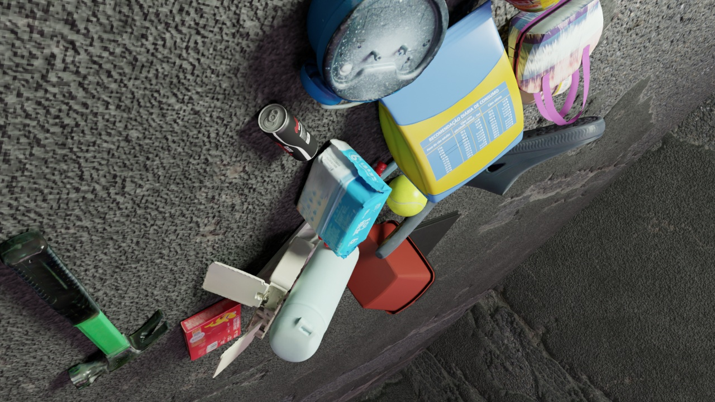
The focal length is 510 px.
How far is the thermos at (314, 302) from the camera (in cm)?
70.8
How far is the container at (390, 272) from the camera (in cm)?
90.5
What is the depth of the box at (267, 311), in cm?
70.2
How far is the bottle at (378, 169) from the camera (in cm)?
72.1
